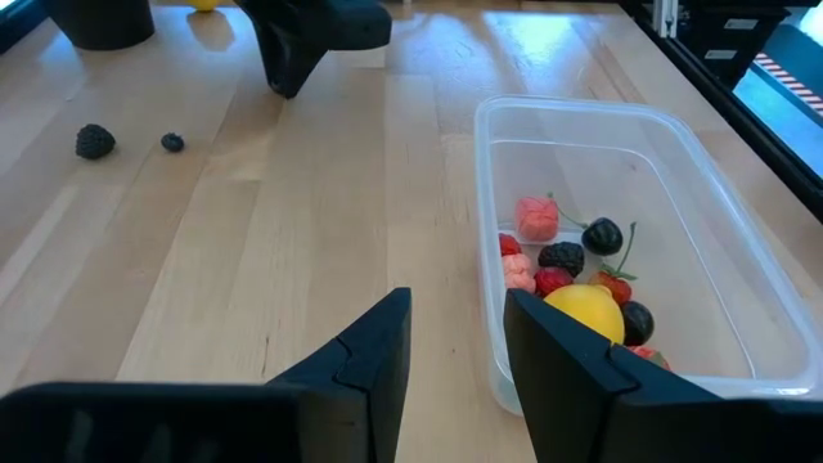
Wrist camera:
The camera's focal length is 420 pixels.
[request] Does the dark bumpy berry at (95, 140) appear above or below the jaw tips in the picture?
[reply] above
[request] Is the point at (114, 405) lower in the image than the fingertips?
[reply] yes
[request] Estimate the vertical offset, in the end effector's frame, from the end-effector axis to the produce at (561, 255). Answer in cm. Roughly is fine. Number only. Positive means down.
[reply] 5
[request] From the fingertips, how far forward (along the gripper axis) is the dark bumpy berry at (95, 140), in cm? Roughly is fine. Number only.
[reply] 23
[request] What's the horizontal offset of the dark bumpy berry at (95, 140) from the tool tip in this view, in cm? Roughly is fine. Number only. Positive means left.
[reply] 26
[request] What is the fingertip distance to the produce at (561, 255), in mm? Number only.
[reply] 184
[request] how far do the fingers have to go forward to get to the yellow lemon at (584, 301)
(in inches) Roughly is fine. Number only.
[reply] 4
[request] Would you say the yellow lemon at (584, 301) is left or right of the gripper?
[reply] right
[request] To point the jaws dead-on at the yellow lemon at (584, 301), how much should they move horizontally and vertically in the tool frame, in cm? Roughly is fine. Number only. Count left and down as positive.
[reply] [-8, 6]
